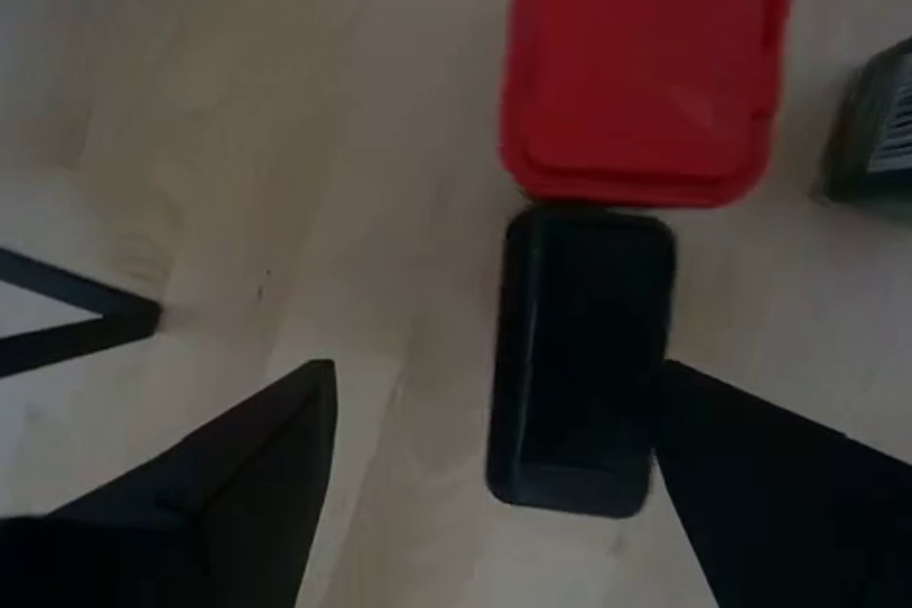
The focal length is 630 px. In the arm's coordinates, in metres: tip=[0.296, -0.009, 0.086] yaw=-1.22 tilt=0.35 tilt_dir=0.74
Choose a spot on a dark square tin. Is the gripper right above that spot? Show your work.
Dark square tin: at (576, 365)
Spot straight below the gripper: (496, 384)
Error right in the picture ≈ 0.014 m
Error up in the picture ≈ 0.003 m
Picture right, in the arm's axes = (cos(yaw), sin(yaw)) = (cos(-1.22), sin(-1.22)) = (0.344, -0.939)
Picture up, in the arm's axes = (-sin(yaw), cos(yaw)) = (0.939, 0.344)
Move = error right × picture right + error up × picture up = 0.014 × (0.344, -0.939) + 0.003 × (0.939, 0.344) = (0.008, -0.012) m
Target = tip + move = (0.296, -0.009) + (0.008, -0.012) = (0.304, -0.021) m
Distance to move = √(0.008² + (-0.012)²) = 0.014 m
Lined up (within 0.02 m)? 0.014 < 0.02, so yes
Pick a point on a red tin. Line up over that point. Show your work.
Red tin: at (646, 56)
Spot straight below the gripper: (496, 384)
Error right in the picture ≈ 0.025 m
Error up in the picture ≈ 0.058 m
Picture right, in the arm's axes = (cos(yaw), sin(yaw)) = (cos(-1.22), sin(-1.22)) = (0.344, -0.939)
Picture up, in the arm's axes = (-sin(yaw), cos(yaw)) = (0.939, 0.344)
Move = error right × picture right + error up × picture up = 0.025 × (0.344, -0.939) + 0.058 × (0.939, 0.344) = (0.063, -0.004) m
Target = tip + move = (0.296, -0.009) + (0.063, -0.004) = (0.359, -0.013) m
Distance to move = √(0.063² + (-0.004)²) = 0.063 m
Already lined up (within 0.02 m)? 0.063 ≥ 0.02, so no
